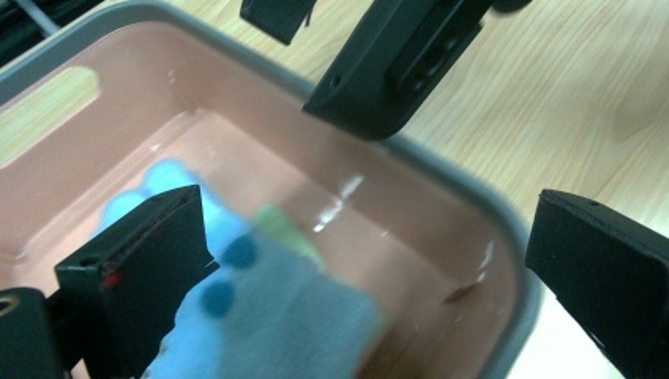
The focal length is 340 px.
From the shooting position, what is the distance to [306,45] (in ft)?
0.98

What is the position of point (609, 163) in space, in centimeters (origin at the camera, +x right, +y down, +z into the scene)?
(17.8, -1.7, 22.0)

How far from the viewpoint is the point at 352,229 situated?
21.5 centimetres

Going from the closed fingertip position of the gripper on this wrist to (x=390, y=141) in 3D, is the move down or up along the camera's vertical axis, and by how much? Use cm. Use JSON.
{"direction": "up", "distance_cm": 2.7}

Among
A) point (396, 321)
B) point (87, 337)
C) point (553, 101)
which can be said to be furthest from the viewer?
point (553, 101)

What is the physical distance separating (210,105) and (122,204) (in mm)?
95

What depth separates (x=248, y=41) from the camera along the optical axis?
31.0cm

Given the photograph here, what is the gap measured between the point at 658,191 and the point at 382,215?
0.17 meters

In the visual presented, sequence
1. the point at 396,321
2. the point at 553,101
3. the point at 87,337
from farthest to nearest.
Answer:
the point at 553,101 → the point at 396,321 → the point at 87,337

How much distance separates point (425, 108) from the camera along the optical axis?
0.838 feet

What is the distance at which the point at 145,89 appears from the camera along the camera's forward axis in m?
0.24

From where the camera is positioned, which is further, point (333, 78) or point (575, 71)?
point (575, 71)

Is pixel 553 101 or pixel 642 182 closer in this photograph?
pixel 642 182

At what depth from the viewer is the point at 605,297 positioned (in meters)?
0.07

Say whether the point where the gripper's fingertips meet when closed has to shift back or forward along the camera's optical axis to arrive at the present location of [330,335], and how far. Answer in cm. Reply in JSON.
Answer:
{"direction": "forward", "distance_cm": 3.9}

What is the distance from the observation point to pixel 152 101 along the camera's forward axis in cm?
25.1

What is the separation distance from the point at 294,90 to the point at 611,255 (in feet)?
0.45

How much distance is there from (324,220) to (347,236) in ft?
0.06

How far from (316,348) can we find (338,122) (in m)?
0.11

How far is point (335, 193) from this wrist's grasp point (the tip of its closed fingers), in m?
0.11

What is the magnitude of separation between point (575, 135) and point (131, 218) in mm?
267

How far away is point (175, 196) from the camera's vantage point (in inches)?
2.98

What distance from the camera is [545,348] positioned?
0.577 ft

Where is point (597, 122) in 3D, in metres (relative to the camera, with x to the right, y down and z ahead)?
(0.182, -0.047, 0.235)

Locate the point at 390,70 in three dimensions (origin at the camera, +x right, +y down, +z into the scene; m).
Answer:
(0.012, -0.026, 0.075)

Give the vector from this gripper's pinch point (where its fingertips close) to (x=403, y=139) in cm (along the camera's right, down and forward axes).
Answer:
(1.8, -2.8, 2.5)
